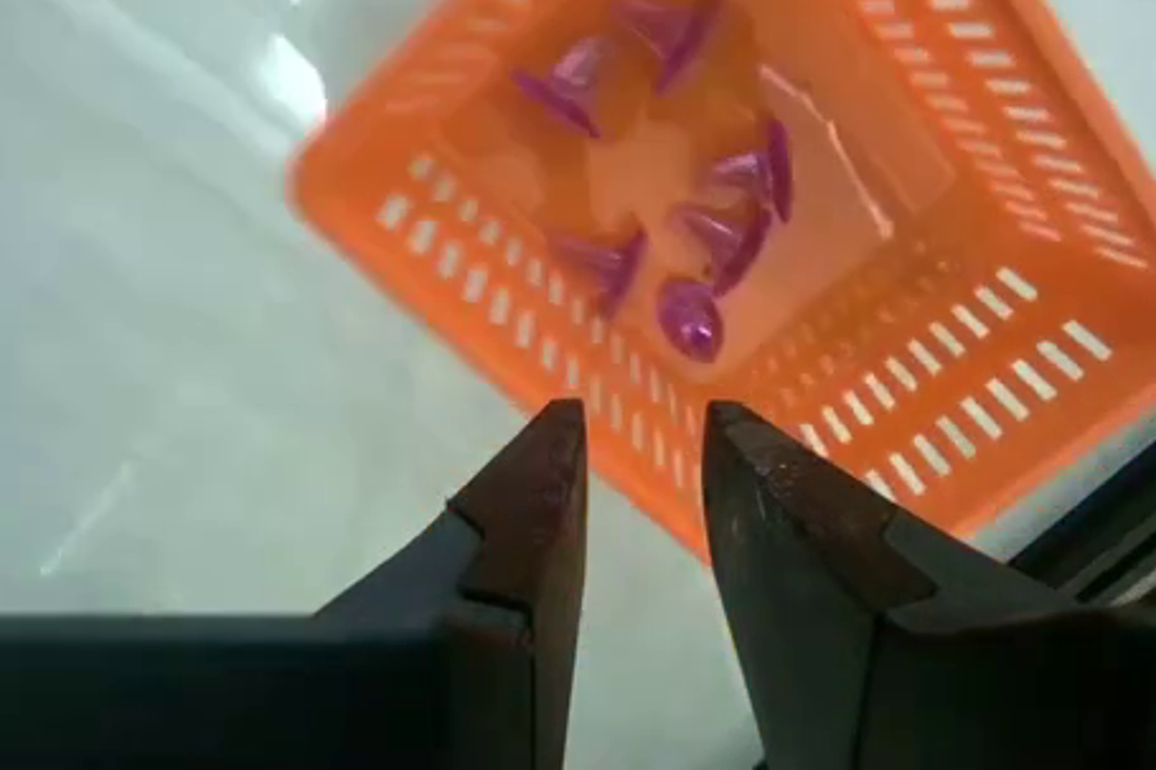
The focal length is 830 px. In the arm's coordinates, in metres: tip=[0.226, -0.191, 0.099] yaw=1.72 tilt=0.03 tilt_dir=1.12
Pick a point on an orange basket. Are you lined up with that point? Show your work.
Orange basket: at (976, 303)
Going straight down, the gripper lands at: (620, 236)
Gap right in the image ≈ 0.091 m
Gap up in the image ≈ -0.018 m
Image right, in the arm's axes = (cos(yaw), sin(yaw)) = (cos(1.72), sin(1.72)) = (-0.149, 0.989)
Image up, in the arm's axes = (-sin(yaw), cos(yaw)) = (-0.989, -0.149)
Move = gap right × image right + gap up × image up = 0.091 × (-0.149, 0.989) + (-0.018) × (-0.989, -0.149) = (0.004, 0.093) m
New position = tip + move = (0.226, -0.191) + (0.004, 0.093) = (0.230, -0.098) m
Length of the move = √(0.004² + 0.093²) = 0.093 m
Lined up (within 0.02 m)? 0.093 ≥ 0.02, so no
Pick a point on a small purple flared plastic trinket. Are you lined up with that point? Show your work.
Small purple flared plastic trinket: at (687, 311)
Going straight down, the gripper lands at: (620, 236)
Gap right in the image ≈ 0.018 m
Gap up in the image ≈ -0.021 m
Image right, in the arm's axes = (cos(yaw), sin(yaw)) = (cos(1.72), sin(1.72)) = (-0.149, 0.989)
Image up, in the arm's axes = (-sin(yaw), cos(yaw)) = (-0.989, -0.149)
Move = gap right × image right + gap up × image up = 0.018 × (-0.149, 0.989) + (-0.021) × (-0.989, -0.149) = (0.018, 0.021) m
New position = tip + move = (0.226, -0.191) + (0.018, 0.021) = (0.244, -0.170) m
Length of the move = √(0.018² + 0.021²) = 0.028 m
Lined up (within 0.02 m)? 0.028 ≥ 0.02, so no
